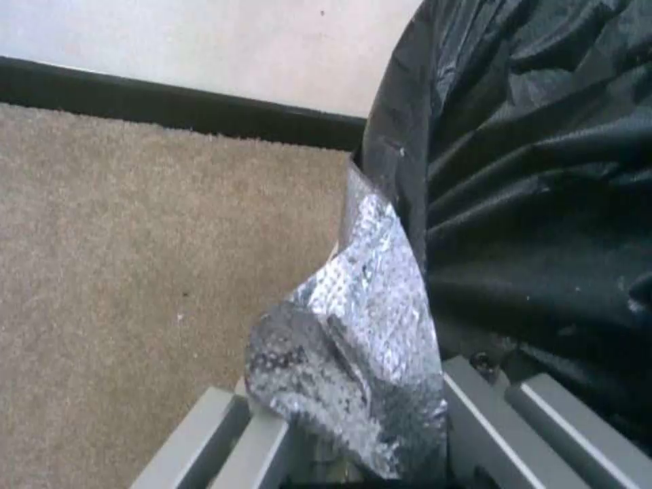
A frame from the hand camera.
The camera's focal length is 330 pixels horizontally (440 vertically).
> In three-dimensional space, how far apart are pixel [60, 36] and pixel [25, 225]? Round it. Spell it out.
seventeen centimetres
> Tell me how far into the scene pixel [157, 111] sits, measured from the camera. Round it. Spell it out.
forty-seven centimetres
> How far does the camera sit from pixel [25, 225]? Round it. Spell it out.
thirty-nine centimetres
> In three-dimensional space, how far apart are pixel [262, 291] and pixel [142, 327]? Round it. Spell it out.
fourteen centimetres
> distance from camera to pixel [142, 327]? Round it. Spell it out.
thirty-eight centimetres
